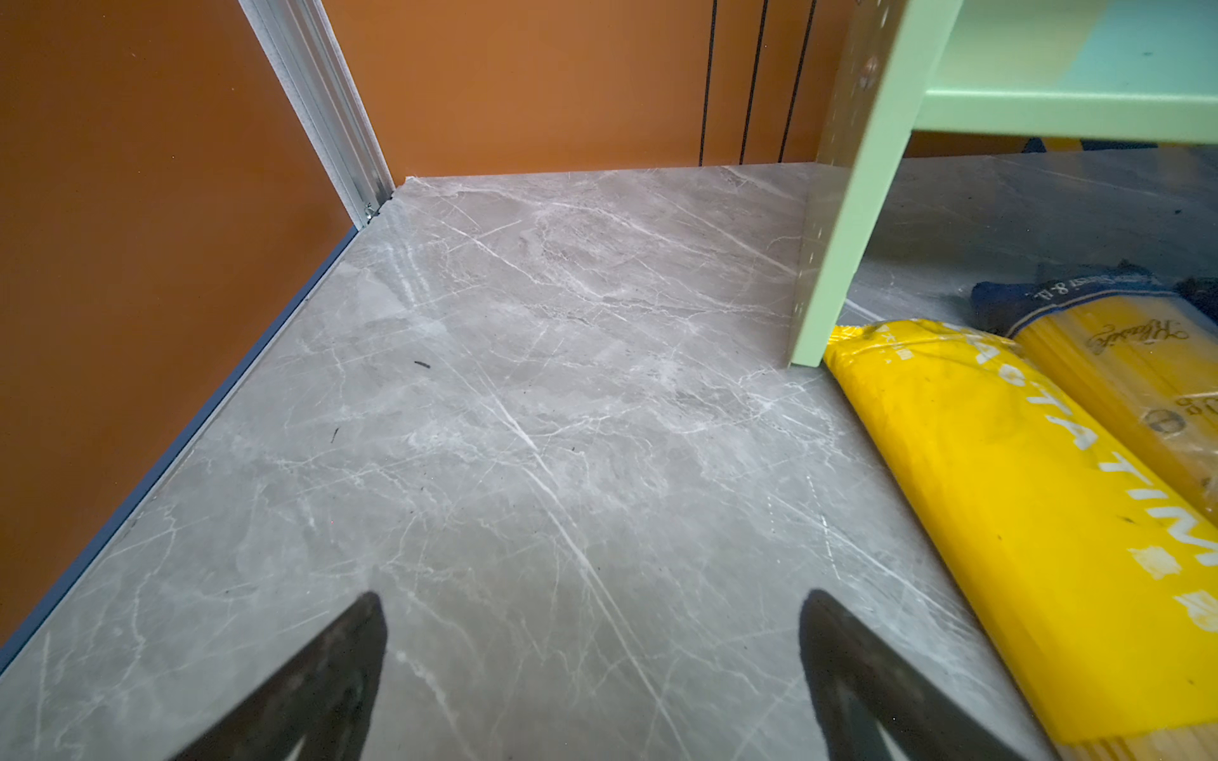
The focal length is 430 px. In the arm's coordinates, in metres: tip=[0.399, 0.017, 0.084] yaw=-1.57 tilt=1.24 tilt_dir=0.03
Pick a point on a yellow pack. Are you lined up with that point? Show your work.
Yellow pack: pixel (1028, 501)
Where the gripper would land if it went straight down: (605, 690)
Error right in the image ≈ 0.145 m
Error up in the image ≈ 0.041 m
Image right, in the arm's axes = (cos(yaw), sin(yaw)) = (cos(-1.57), sin(-1.57)) = (0.001, -1.000)
Image up, in the arm's axes = (-sin(yaw), cos(yaw)) = (1.000, 0.001)
Move = error right · image right + error up · image up = 0.145 · (0.001, -1.000) + 0.041 · (1.000, 0.001) = (0.041, -0.145) m
Goal = tip + move = (0.399, 0.017) + (0.041, -0.145) = (0.440, -0.128) m
Length of the move = √(0.041² + (-0.145)²) = 0.151 m
Lined up (within 0.02 m)? 0.151 ≥ 0.02, so no
